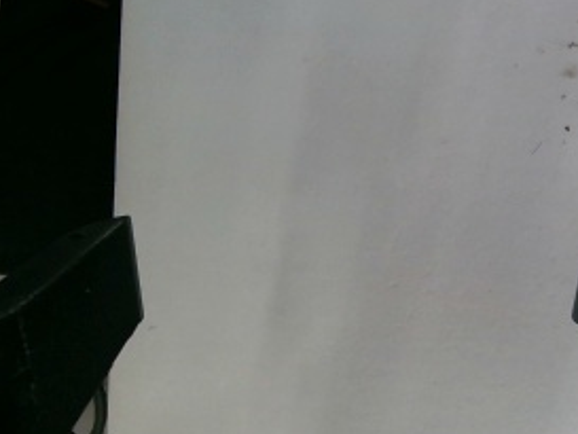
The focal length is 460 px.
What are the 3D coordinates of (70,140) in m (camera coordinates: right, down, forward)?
(-0.127, -0.045, 0.272)

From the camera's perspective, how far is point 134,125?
0.644 feet

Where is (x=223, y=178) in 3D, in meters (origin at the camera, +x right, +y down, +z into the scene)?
(-0.028, -0.016, 0.197)

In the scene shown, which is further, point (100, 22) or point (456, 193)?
point (100, 22)

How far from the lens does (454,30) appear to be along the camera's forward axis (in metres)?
0.18

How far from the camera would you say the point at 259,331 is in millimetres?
209

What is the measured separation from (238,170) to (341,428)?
0.13 metres

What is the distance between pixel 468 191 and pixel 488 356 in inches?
2.99

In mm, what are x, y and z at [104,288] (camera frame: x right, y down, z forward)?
(-33, 13, 84)

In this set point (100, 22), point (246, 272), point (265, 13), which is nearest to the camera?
point (265, 13)

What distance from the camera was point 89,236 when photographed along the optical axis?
8.4 cm

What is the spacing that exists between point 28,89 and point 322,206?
0.618ft

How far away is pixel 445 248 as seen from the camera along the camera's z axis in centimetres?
19.5

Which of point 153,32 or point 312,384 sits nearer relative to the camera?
point 153,32

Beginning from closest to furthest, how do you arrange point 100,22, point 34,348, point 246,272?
point 34,348 → point 246,272 → point 100,22

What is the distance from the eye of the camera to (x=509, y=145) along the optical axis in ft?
0.60

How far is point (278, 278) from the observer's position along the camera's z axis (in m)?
0.20

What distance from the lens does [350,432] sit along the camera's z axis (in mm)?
216

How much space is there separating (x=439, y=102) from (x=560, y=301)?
10.2 cm

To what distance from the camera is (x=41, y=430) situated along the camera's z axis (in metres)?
0.07

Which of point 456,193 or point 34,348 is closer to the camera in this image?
point 34,348

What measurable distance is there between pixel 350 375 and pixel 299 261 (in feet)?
0.19

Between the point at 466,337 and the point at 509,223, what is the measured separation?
54 mm
